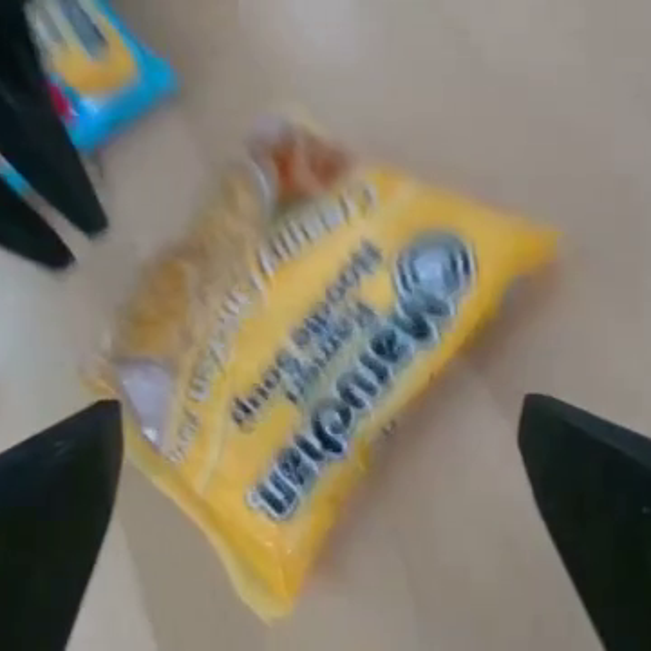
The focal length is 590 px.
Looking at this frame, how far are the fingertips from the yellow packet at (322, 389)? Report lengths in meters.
My estimate: 0.071 meters.

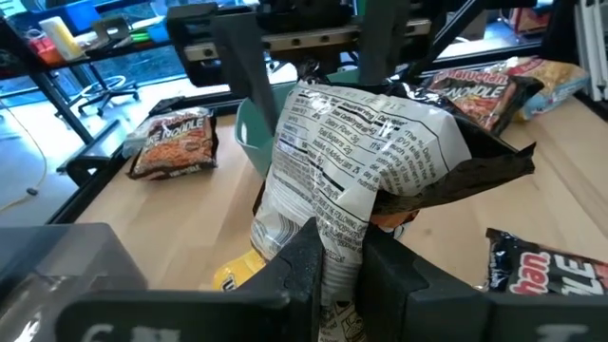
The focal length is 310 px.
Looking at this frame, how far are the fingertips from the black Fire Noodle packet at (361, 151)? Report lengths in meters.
My estimate: 0.028 meters.

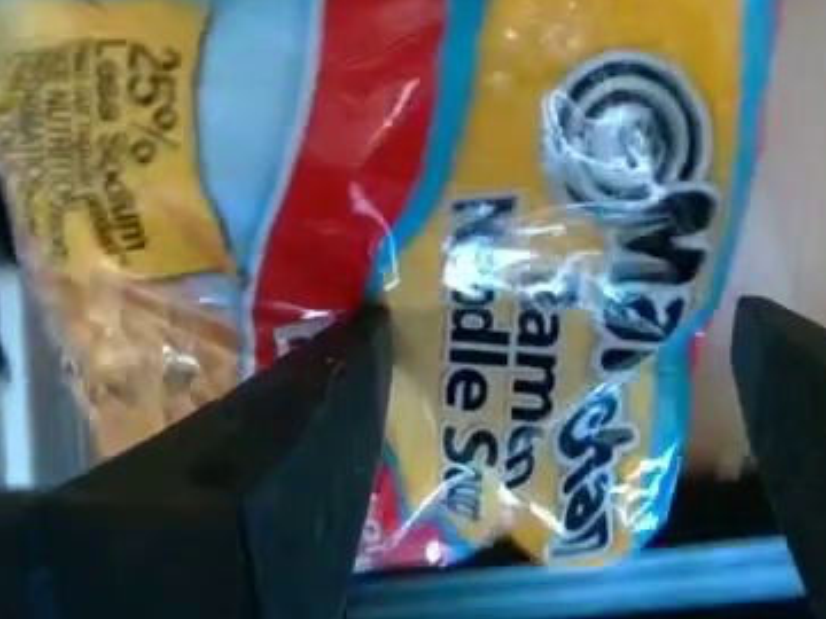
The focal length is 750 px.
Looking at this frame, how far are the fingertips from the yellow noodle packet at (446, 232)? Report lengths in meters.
My estimate: 0.030 meters.

